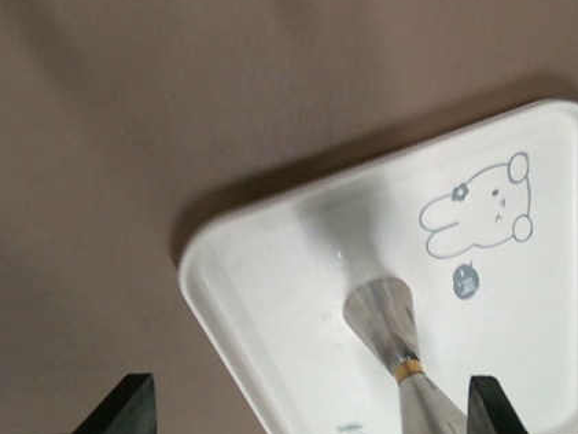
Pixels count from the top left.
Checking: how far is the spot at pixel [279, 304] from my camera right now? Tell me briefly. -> Looks like 28.7 cm.
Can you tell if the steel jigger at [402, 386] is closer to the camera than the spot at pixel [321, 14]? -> No.
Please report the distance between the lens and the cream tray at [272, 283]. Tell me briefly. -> About 27.8 cm.
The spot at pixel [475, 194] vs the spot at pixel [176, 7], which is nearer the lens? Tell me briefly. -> The spot at pixel [176, 7], I think.
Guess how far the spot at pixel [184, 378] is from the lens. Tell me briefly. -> Somewhere near 30.7 cm.
